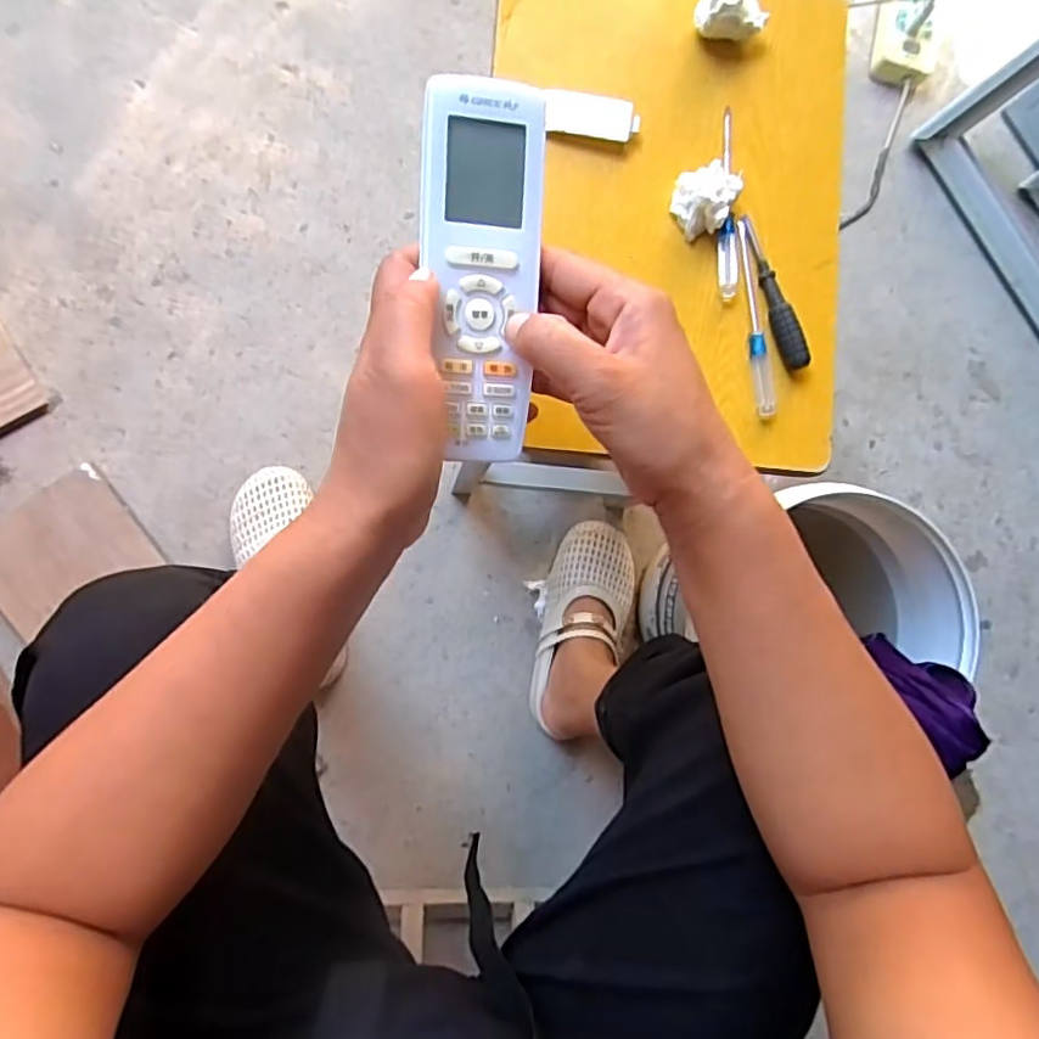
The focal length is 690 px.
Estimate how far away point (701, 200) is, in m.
0.409
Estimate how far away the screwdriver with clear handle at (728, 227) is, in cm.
43.5
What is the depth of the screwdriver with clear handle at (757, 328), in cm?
43.3
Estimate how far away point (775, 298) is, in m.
0.426
